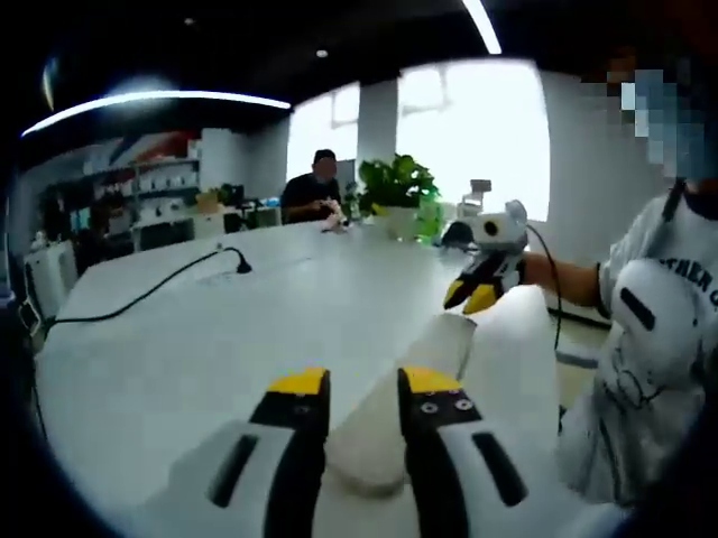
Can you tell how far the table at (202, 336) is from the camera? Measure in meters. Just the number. 0.242
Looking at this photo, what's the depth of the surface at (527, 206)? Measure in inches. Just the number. 74.5
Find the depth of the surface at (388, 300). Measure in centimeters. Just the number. 38.7
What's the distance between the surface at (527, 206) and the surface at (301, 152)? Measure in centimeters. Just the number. 353.9
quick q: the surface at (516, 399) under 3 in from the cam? No
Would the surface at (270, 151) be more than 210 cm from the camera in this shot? Yes
